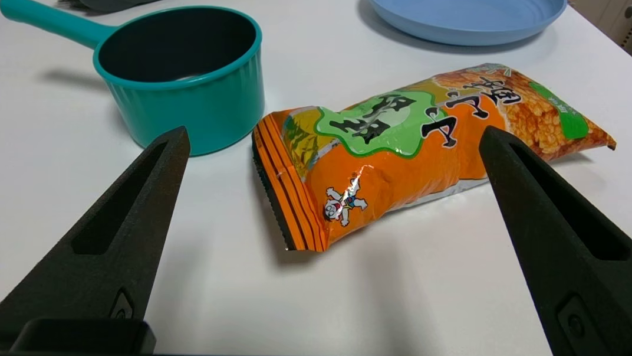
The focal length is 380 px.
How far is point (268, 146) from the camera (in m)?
0.224
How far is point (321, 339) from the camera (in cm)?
17.7
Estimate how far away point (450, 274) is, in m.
0.198
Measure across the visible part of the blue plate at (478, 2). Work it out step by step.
Actual span ≈ 19.1 cm
Opposite edges: (368, 2), (568, 2)
Span in the image = 568 - 368 = 200 px
